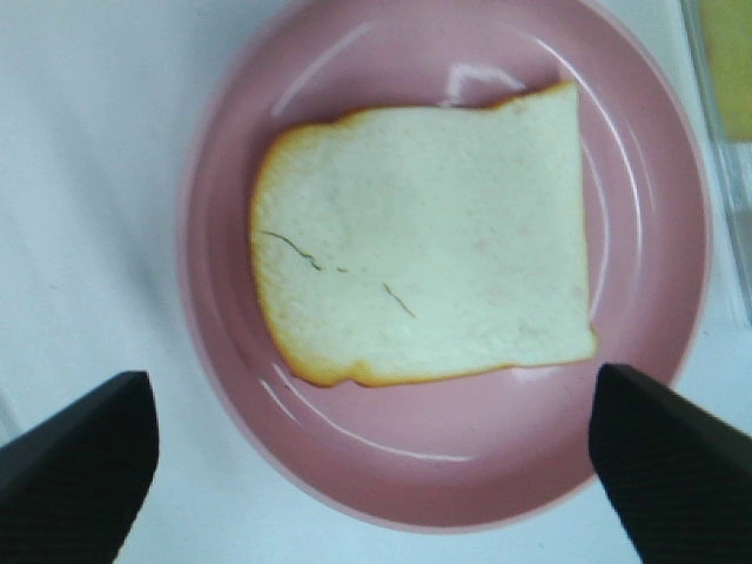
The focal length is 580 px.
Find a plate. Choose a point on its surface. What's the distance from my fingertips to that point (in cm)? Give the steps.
Where the fingertips would meet: at (373, 408), depth ≈ 12.1 cm
Plate: at (476, 451), depth ≈ 24.7 cm
Ahead = object depth − fingertip depth = 24.7 − 12.1 = 12.6 cm
Right of the fingertips ≈ 4.4 cm
Down from the fingertips ≈ 5.1 cm
Total distance = √(ahead² + right² + down²) = √(12.6² + 4.4² + 5.1²) = 14.3 cm
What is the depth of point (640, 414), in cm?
10.2
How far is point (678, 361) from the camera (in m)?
0.24
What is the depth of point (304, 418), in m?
0.23
